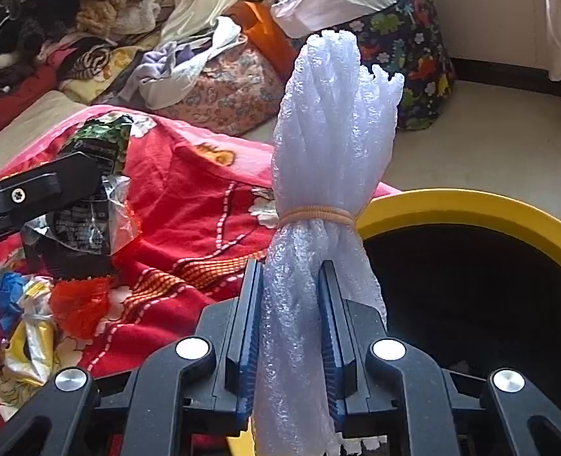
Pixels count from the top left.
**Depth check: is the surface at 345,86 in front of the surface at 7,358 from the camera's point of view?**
yep

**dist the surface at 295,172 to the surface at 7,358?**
13.5 inches

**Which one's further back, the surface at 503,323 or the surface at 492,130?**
the surface at 492,130

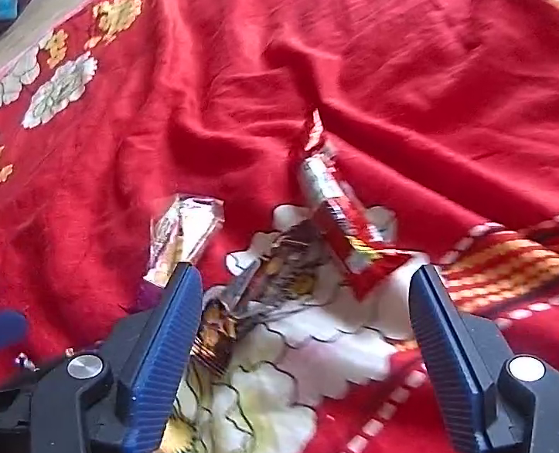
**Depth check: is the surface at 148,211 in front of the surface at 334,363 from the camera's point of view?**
nope

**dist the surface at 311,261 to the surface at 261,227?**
1.5 inches

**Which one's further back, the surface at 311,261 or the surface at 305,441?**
the surface at 311,261

